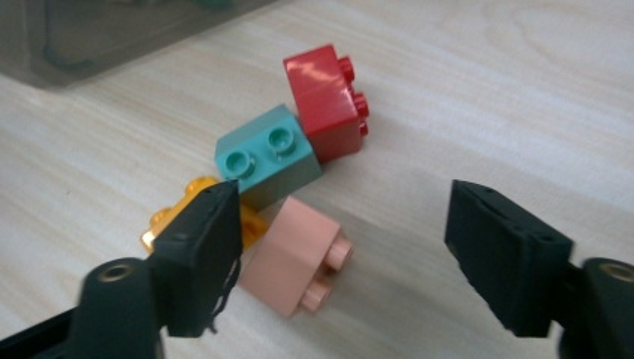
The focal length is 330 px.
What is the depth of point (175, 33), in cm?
16.7
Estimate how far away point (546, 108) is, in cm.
13.1
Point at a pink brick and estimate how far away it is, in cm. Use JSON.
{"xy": [295, 262], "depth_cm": 9.8}
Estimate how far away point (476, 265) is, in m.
0.079
